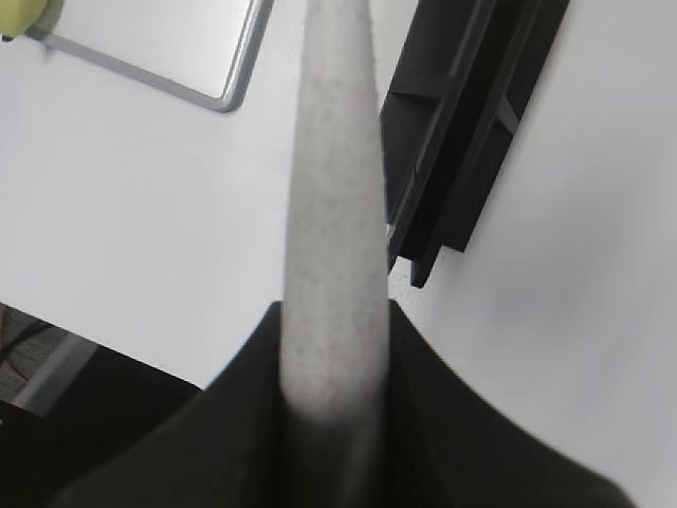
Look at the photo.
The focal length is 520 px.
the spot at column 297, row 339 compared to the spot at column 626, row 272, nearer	The spot at column 297, row 339.
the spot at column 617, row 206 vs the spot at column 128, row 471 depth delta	0.246 m.
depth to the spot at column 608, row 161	0.303 m.
